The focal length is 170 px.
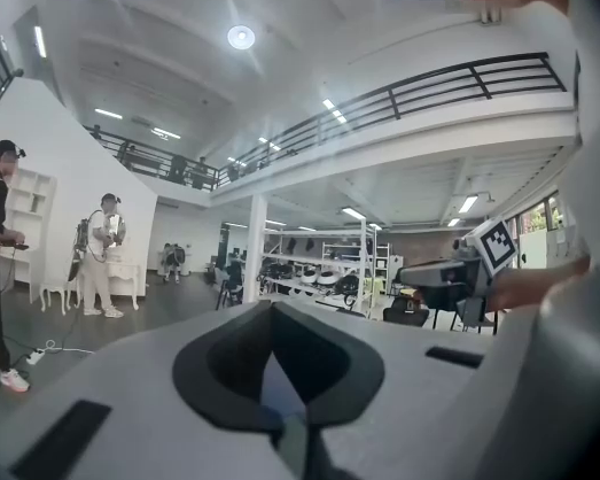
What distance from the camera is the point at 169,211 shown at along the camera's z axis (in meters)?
4.80

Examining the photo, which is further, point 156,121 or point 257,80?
point 156,121

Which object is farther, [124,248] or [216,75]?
[216,75]

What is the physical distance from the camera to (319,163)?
8.369 ft

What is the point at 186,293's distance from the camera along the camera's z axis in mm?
3555

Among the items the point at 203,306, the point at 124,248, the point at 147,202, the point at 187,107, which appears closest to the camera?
the point at 124,248

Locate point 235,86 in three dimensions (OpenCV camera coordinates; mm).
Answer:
(-1836, -4723, 3862)

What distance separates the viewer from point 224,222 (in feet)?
21.07

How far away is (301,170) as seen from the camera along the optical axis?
2748mm

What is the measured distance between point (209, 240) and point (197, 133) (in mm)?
4693

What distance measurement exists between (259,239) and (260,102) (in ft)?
15.08

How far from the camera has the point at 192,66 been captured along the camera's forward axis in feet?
9.30

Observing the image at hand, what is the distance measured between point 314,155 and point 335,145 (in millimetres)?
355

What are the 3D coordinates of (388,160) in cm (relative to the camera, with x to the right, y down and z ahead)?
(115.7, -97.9, 199.5)

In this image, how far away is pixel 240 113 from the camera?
16.147 feet

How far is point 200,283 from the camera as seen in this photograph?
4760 mm

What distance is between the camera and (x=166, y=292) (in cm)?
326.1

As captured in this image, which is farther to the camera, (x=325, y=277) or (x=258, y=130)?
(x=258, y=130)

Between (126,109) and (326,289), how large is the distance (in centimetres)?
863.7

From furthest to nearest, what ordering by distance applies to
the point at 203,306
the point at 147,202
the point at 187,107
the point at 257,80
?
1. the point at 187,107
2. the point at 257,80
3. the point at 203,306
4. the point at 147,202

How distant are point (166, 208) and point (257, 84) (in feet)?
16.52

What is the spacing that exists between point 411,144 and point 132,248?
15.224 feet

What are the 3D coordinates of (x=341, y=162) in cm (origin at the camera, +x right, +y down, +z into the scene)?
(62.3, -110.3, 235.3)
